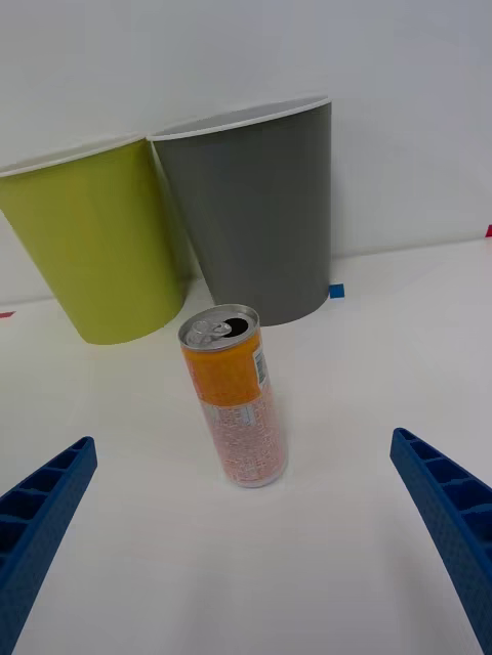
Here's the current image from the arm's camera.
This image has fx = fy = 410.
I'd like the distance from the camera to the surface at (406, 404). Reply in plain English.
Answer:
The surface at (406, 404) appears at a camera distance of 14 in.
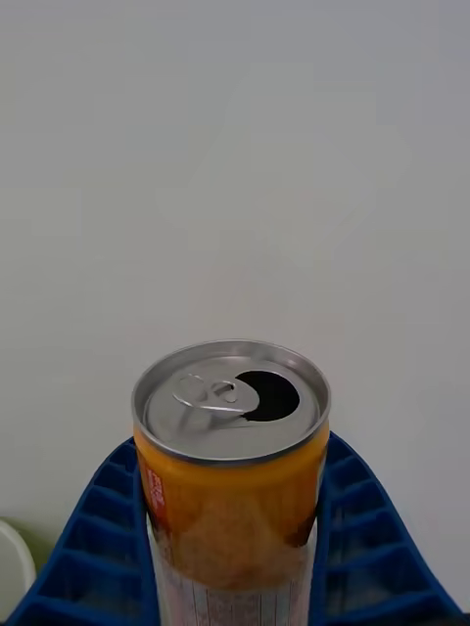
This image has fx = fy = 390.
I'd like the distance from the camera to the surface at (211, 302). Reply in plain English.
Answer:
The surface at (211, 302) appears at a camera distance of 8 in.
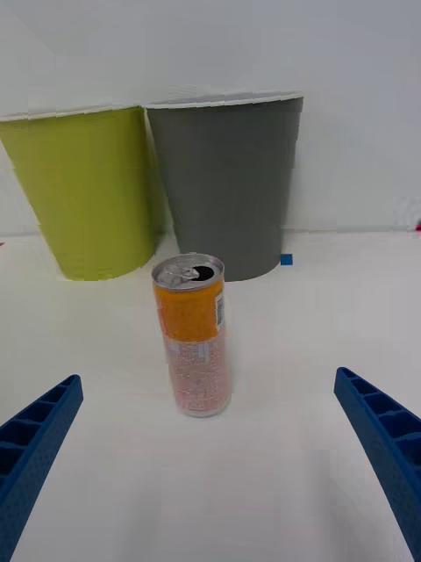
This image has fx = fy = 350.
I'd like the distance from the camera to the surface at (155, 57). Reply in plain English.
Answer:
The surface at (155, 57) appears at a camera distance of 20 in.
